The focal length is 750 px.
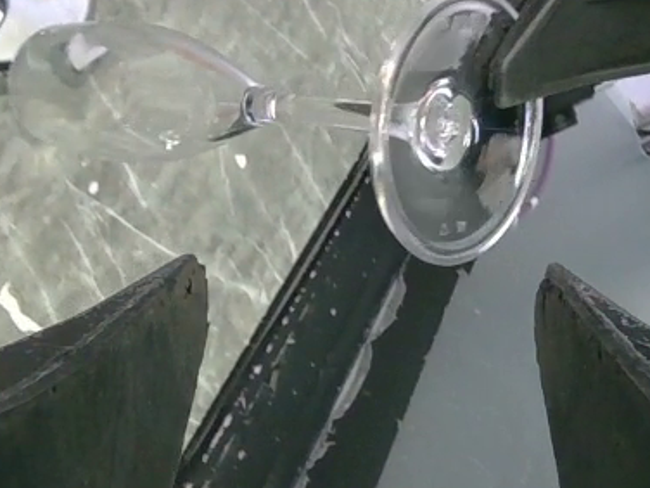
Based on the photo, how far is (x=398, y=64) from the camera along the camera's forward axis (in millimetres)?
164

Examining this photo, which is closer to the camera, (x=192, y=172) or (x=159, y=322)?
(x=159, y=322)

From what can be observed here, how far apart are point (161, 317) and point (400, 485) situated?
43.8 centimetres

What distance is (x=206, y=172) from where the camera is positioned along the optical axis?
19.93 inches

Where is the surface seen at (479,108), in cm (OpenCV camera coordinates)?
(4.1, -3.6, 19.1)

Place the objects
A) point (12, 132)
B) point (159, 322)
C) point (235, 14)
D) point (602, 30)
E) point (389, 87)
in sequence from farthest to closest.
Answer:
point (235, 14), point (12, 132), point (602, 30), point (389, 87), point (159, 322)

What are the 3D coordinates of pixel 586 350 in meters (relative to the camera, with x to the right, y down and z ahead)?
(0.037, 0.015, 0.103)

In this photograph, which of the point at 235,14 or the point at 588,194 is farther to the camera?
the point at 588,194

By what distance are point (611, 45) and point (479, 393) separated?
16.98 inches

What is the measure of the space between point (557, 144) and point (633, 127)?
0.603 ft

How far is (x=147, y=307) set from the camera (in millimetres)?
117

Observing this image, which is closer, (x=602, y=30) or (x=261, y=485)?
(x=602, y=30)

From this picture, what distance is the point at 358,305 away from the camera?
548 millimetres

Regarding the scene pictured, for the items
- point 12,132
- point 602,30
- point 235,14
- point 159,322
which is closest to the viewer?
point 159,322

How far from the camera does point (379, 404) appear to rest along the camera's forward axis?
0.530 m

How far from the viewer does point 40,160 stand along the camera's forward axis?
17.44 inches

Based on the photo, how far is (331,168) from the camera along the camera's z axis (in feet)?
1.875

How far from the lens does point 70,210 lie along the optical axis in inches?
17.55

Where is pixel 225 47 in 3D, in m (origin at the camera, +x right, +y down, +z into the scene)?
(-0.071, -0.143, 0.544)

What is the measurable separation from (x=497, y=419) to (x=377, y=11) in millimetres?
365

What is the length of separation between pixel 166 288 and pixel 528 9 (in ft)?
0.389

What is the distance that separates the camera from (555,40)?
0.189 meters

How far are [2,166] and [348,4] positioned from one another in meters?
0.331
